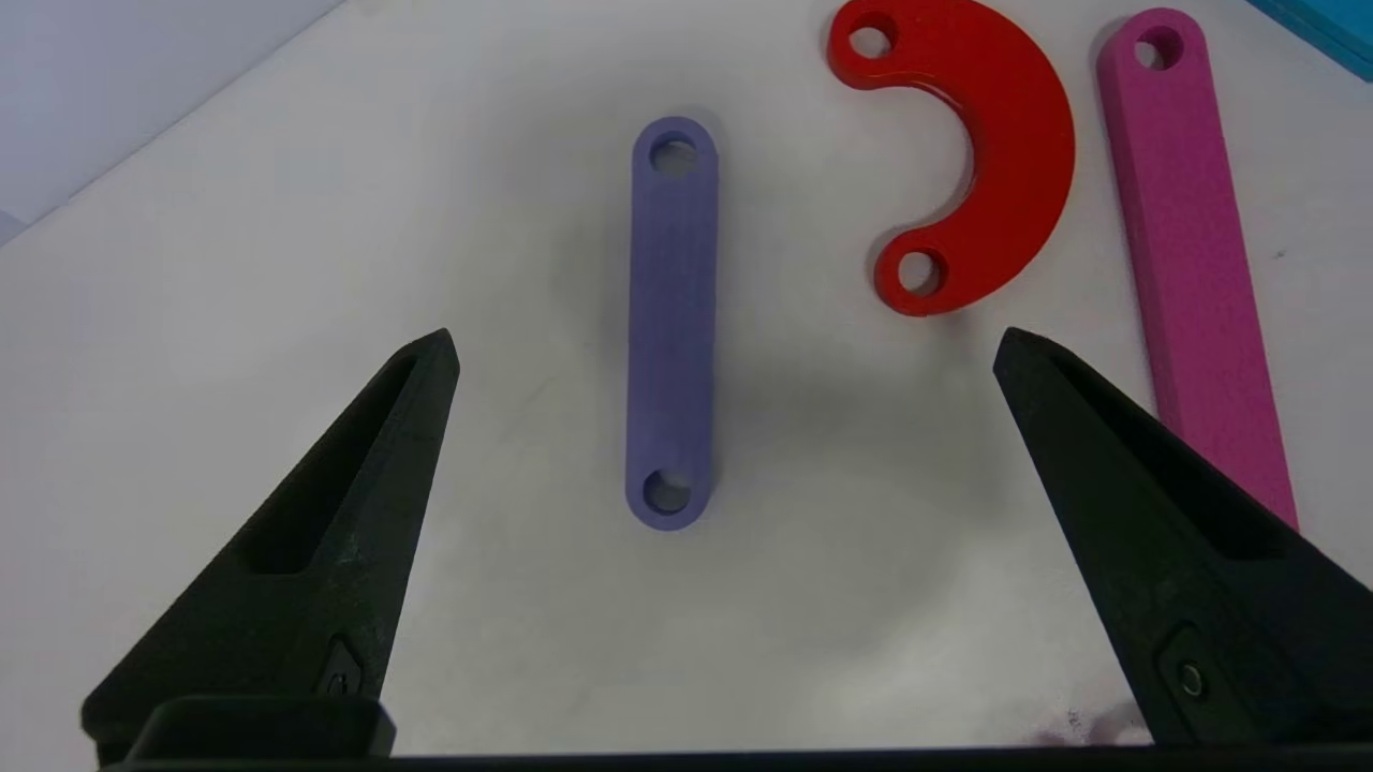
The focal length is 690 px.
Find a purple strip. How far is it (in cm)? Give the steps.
Position in the image: (674, 148)
Edge pixels: (667, 530), (676, 117)
Apparent size = √((676 - 667)² + (530 - 117)²) = 413 px
Actual size ≈ 8.8 cm
Depth = focal length · actual size / apparent size = 690 · 8.8 / 413 = 14.7 cm
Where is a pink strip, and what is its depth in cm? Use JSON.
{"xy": [1213, 389], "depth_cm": 13.7}
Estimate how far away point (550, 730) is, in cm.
15.4
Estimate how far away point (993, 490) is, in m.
0.146
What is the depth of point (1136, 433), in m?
0.090
